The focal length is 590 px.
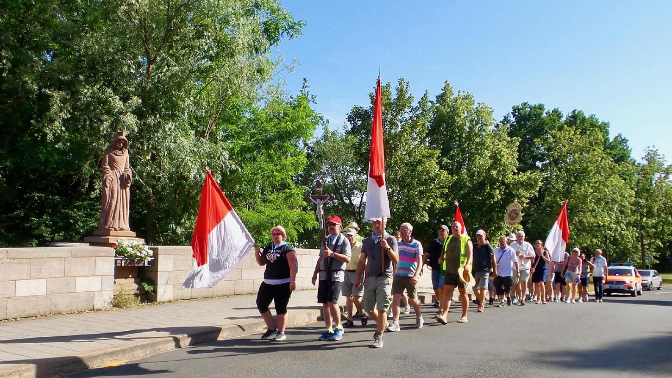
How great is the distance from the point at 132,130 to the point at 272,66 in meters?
6.75

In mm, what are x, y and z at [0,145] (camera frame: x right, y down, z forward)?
(-11716, -1527, 20688)

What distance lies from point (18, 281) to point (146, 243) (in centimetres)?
1269

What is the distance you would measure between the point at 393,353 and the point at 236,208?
16.4 meters

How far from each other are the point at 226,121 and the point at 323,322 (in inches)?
557

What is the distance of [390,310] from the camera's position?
1295 centimetres

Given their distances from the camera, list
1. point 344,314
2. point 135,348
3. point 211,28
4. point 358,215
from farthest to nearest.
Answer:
point 358,215 → point 211,28 → point 344,314 → point 135,348

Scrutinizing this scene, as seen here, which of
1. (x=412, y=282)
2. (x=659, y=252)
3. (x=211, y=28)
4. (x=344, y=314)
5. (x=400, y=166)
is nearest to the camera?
(x=412, y=282)

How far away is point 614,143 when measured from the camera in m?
56.9

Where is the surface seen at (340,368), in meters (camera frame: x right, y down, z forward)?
(0.05, 2.05, 6.79)

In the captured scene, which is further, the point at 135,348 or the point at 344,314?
the point at 344,314

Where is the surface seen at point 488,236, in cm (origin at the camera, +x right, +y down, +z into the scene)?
(1022, 322, 3978)

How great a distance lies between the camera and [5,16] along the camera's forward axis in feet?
67.2

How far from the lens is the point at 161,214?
73.2ft

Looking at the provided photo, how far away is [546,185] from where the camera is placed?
4434 cm

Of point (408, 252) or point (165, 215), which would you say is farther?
point (165, 215)

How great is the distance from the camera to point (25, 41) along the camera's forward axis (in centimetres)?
2042

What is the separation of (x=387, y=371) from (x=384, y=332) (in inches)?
124

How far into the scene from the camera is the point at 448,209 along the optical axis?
4012 centimetres

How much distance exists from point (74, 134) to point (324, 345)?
1432 cm

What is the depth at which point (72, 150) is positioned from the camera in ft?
64.1

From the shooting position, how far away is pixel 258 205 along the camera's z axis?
23.9 m
